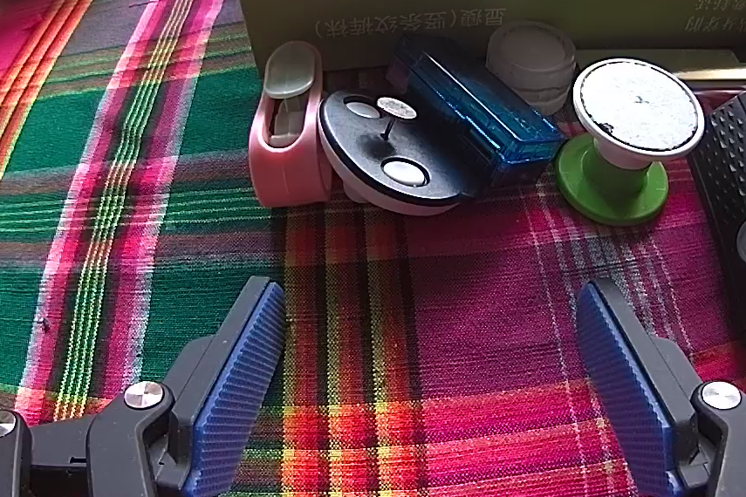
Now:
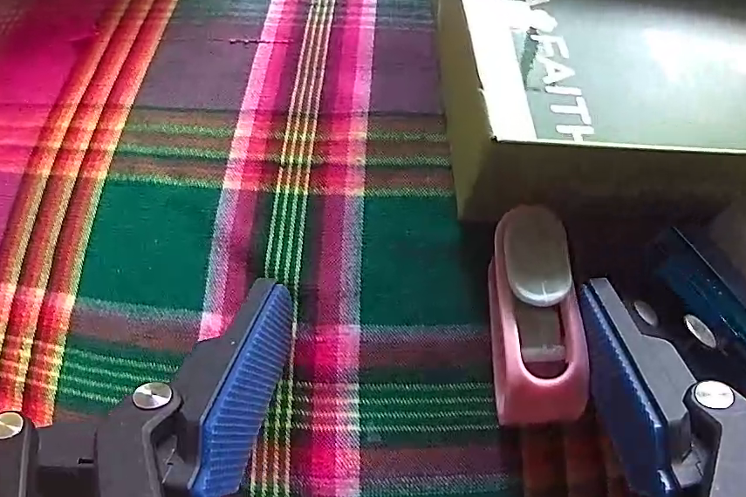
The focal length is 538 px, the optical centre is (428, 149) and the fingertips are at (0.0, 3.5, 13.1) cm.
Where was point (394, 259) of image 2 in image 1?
[211, 111]
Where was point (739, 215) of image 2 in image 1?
[508, 35]
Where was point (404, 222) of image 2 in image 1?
[224, 87]
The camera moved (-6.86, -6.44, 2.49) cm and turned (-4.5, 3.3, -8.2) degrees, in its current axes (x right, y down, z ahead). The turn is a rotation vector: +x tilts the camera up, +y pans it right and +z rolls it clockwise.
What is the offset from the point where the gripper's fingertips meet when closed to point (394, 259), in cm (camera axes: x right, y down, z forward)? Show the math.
Same point in image 1: (211, 111)
Lens distortion: small
Corrected for the turn = (211, 111) rotated by (4.5, -3.3, 8.2) degrees = (183, 33)
Parallax in y = 33 − 259 = -226 px
Pixels from centre = 33 − 149 = -116 px
Depth = (focal length × move down − pixels from centre × move ahead) ÷ parallax = (538 × (-6.44) − (-116) × 2.49) ÷ (-226) = (-3464.72 − (-288.84)) ÷ (-226) = -3175.88 ÷ (-226) = 14.1 cm
Right of the camera = (x − centre x) × depth ÷ focal length = (394 − 428) × 14.1 ÷ 538 = -0.9 cm
Down from the camera = (y − centre y) × depth ÷ focal length = (259 − 149) × 14.1 ÷ 538 = 2.9 cm
From the fingertips = (right, down, depth) − fingertips = (-0.9, 2.9, 14.1) − (0.0, 3.5, 13.1) = (-0.9, -0.6, 1.0) cm
Between the fingers? maybe
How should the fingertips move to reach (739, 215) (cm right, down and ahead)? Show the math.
Same point in image 1: (508, 35)
Lens distortion: too large to triangulate
Depth by eye ≈ 13.6 cm
Right of the camera ≈ 9.0 cm
Down from the camera ≈ 1.9 cm
From the fingertips = (right, down, depth) − fingertips = (9.0, 1.9, 13.6) − (0.0, 3.5, 13.1) = (9.0, -1.6, 0.5) cm
Between the fingers? no
